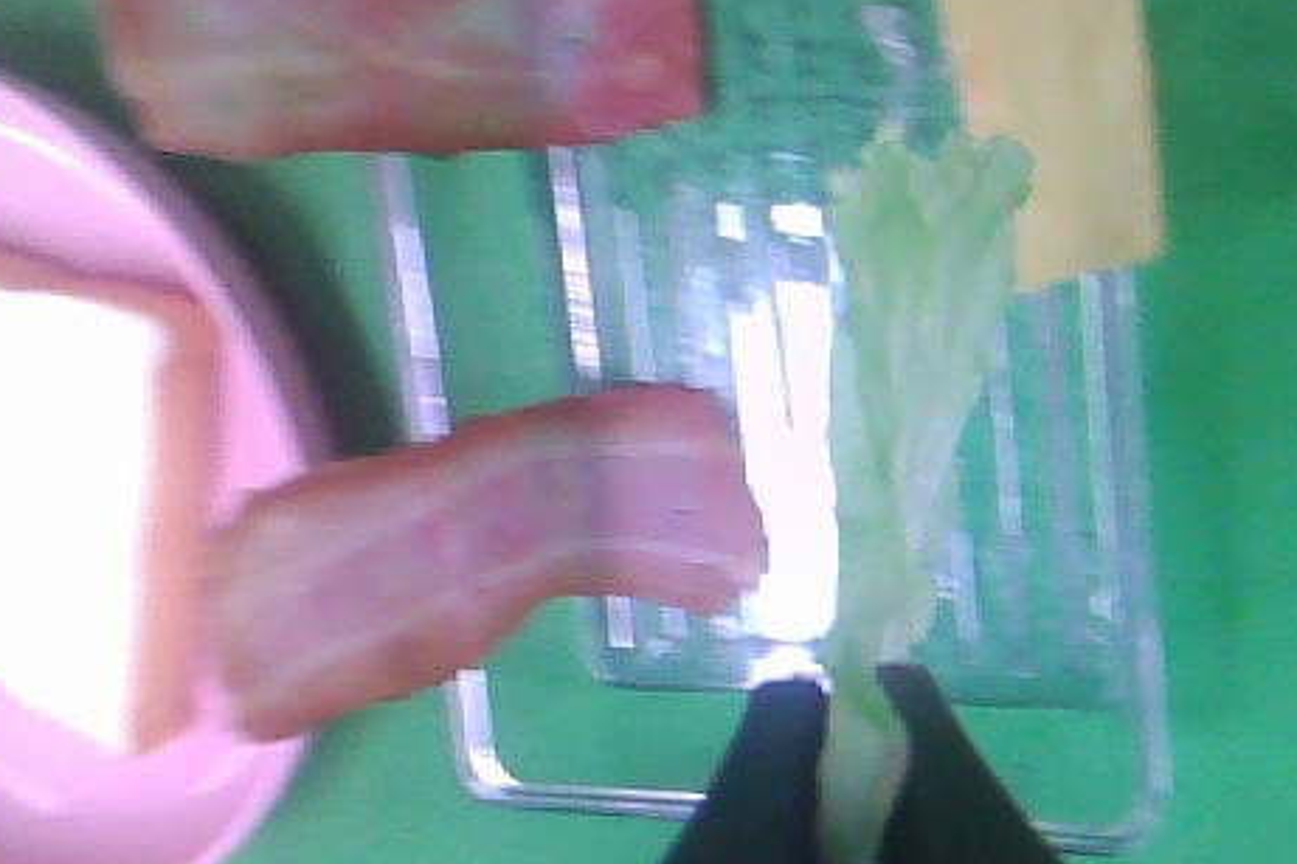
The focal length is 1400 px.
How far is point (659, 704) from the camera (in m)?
0.315
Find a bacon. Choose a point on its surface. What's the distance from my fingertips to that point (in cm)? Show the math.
Where the fingertips would meet: pixel (820, 775), depth ≈ 12.0 cm
Bacon: pixel (369, 575), depth ≈ 25.1 cm
Ahead = object depth - fingertip depth = 25.1 - 12.0 = 13.1 cm
Right of the fingertips ≈ -8.0 cm
Down from the fingertips ≈ -0.2 cm
Straight-line distance = √(ahead² + right² + down²) = √(13.1² + (-8.0)² + (-0.2)²) = 15.4 cm
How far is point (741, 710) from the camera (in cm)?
31.0
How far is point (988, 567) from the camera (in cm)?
28.7
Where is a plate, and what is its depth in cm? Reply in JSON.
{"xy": [43, 834], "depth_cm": 35.3}
